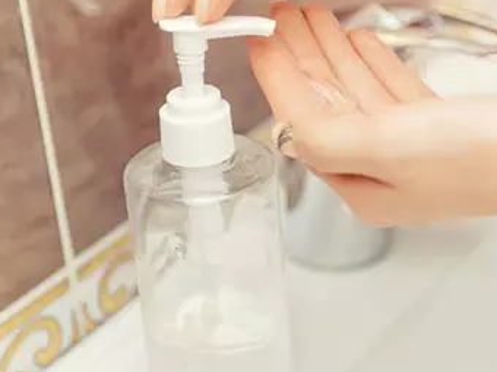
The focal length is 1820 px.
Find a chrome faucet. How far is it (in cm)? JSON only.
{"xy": [411, 43], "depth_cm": 91.0}
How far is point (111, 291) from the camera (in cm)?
92.0
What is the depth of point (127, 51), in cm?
88.0
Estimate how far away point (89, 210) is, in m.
0.886
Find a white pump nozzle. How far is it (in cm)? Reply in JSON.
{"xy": [198, 99], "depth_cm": 78.4}
